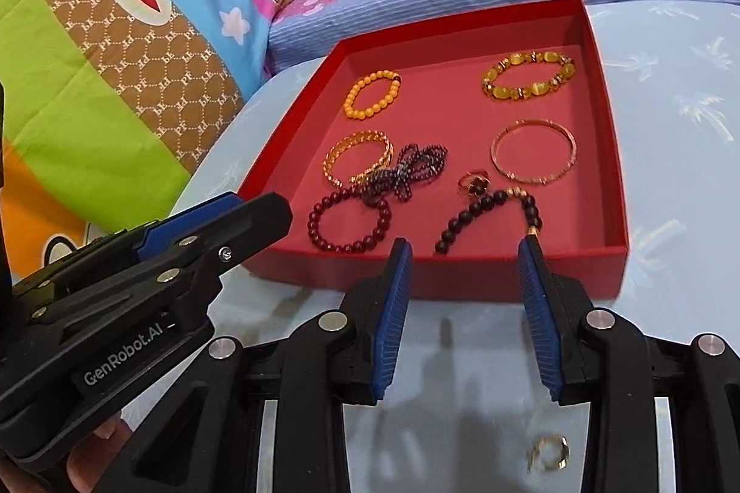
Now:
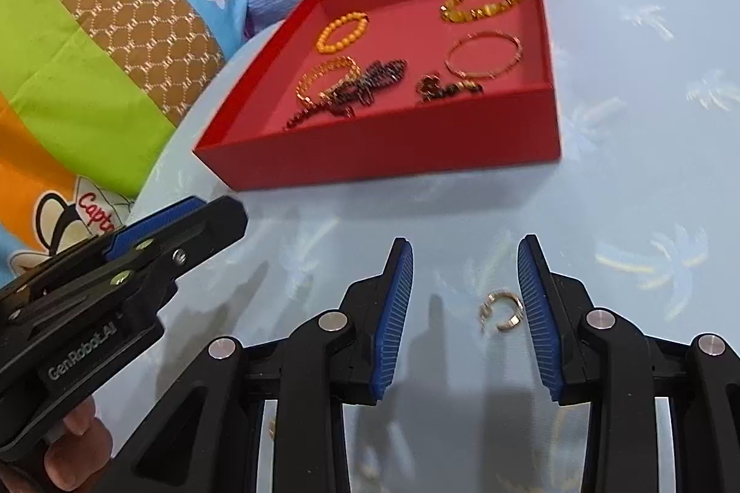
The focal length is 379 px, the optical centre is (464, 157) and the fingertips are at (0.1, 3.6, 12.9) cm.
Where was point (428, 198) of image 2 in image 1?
[476, 328]
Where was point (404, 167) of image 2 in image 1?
[453, 292]
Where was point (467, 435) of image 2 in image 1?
out of view
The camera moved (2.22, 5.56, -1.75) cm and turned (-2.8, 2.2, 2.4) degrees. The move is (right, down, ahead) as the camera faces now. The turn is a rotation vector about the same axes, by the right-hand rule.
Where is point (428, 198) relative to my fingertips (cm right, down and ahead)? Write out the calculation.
Same point in image 1: (476, 328)
Lens distortion: too large to triangulate
Estimated depth ≈ 20.0 cm
Right of the camera = (x - centre x) × depth / focal length = (428 - 464) × 20.0 / 379 = -1.9 cm
Down from the camera = (y - centre y) × depth / focal length = (198 - 157) × 20.0 / 379 = 2.2 cm
From the fingertips = (right, down, depth) - fingertips = (-1.9, 2.2, 20.0) - (0.1, 3.6, 12.9) = (-2.0, -1.4, 7.1) cm
Between the fingers? no
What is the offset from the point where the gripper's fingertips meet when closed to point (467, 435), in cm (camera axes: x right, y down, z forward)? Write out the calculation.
Same point in image 1: out of view, so can't triangulate
Estimated depth ≈ 11.9 cm
Right of the camera ≈ 0.1 cm
Down from the camera ≈ 10.9 cm
From the fingertips = (right, down, depth) - fingertips = (0.1, 10.9, 11.9) - (0.1, 3.6, 12.9) = (0.0, 7.3, -1.0) cm
Between the fingers? no
